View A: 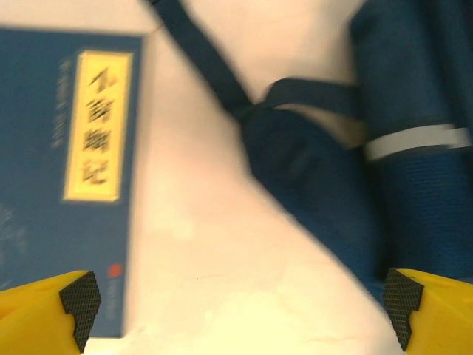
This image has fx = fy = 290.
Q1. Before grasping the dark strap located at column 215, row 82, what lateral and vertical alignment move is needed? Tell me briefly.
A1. Approximately 1.7 centimetres left and 4.5 centimetres up.

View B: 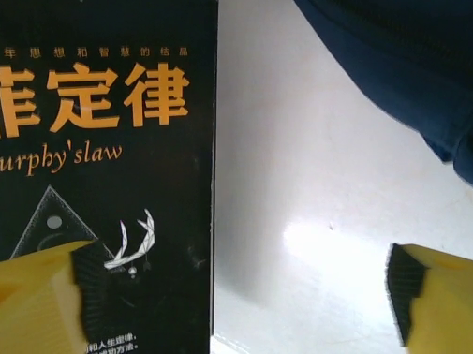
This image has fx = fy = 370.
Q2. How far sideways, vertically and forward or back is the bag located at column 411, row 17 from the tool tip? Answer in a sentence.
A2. Move 5.4 centimetres right, 5.1 centimetres up and 5.6 centimetres forward.

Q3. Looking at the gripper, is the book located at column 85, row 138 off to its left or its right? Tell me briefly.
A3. The book located at column 85, row 138? left.

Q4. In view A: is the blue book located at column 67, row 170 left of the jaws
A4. yes

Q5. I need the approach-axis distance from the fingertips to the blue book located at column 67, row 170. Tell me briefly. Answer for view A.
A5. Estimated 8.9 centimetres.

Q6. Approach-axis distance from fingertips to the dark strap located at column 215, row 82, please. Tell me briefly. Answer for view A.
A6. Approx. 13.3 centimetres.

